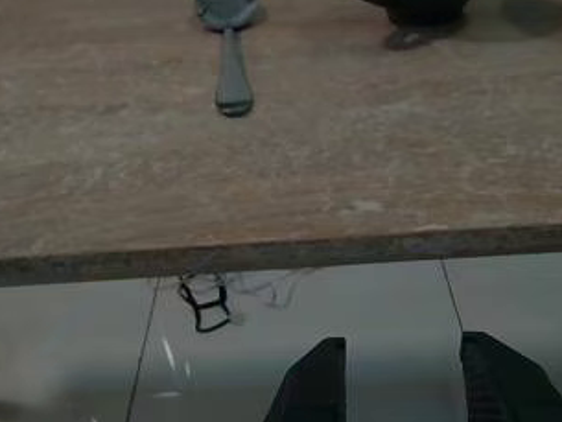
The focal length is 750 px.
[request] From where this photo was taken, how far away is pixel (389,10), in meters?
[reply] 0.467
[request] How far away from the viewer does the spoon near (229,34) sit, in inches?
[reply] 19.3
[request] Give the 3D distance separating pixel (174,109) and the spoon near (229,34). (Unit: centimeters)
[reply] 11.1
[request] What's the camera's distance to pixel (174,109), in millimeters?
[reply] 400
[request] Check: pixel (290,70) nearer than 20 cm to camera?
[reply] nope
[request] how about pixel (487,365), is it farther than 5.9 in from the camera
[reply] nope
